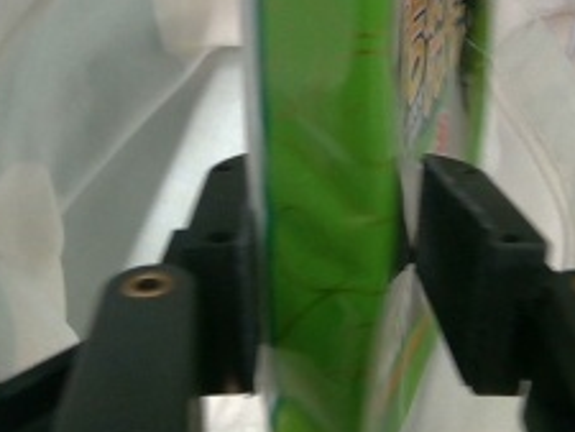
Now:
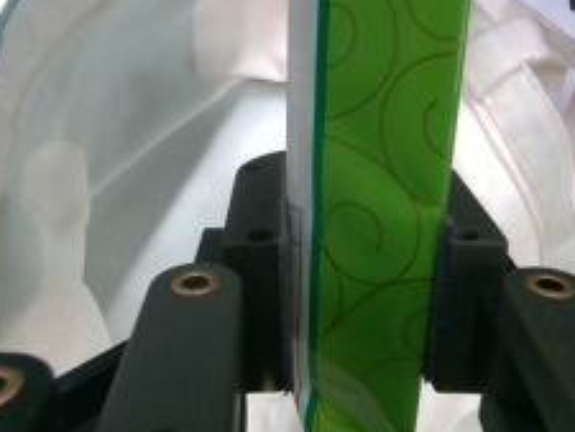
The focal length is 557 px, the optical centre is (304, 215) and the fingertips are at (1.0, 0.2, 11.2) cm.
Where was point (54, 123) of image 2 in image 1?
[5, 150]
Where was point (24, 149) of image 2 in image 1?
out of view
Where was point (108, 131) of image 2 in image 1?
[71, 134]
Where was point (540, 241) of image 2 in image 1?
[564, 224]
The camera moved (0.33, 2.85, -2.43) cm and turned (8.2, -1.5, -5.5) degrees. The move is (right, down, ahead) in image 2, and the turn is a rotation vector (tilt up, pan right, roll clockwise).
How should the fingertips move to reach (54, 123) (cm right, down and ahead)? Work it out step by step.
In image 1: (5, 150)
Lens distortion: small
With the camera's turn undone = (5, 150) rotated by (-8.2, 1.5, 5.5) degrees = (30, 203)
Parallax in y = 203 - 123 = 80 px
Pixels from centre = 203 - 215 = -12 px
Depth = (focal length × move down - pixels from centre × move ahead) / parallax = (557 × 2.85 - (-12) × (-2.43)) / 80 = (1587.45 - 29.16) / 80 = 1558.29 / 80 = 19.5 cm
Right of the camera = (x - centre x) × depth / focal length = (54 - 304) × 19.5 / 557 = -8.8 cm
Down from the camera = (y - centre y) × depth / focal length = (123 - 215) × 19.5 / 557 = -3.2 cm
From the fingertips = (right, down, depth) - fingertips = (-8.8, -3.2, 19.5) - (1.0, 0.2, 11.2) = (-9.8, -3.4, 8.3) cm
Between the fingers? no
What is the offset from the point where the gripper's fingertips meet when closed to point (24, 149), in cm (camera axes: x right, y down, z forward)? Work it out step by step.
In image 1: out of view, so can't triangulate
Depth ≈ 17.6 cm
Right of the camera = (x - centre x) × depth / focal length = (24 - 304) × 17.6 / 557 = -8.8 cm
Down from the camera = (y - centre y) × depth / focal length = (149 - 215) × 17.6 / 557 = -2.1 cm
From the fingertips = (right, down, depth) - fingertips = (-8.8, -2.1, 17.6) - (1.0, 0.2, 11.2) = (-9.8, -2.3, 6.4) cm
Between the fingers? no
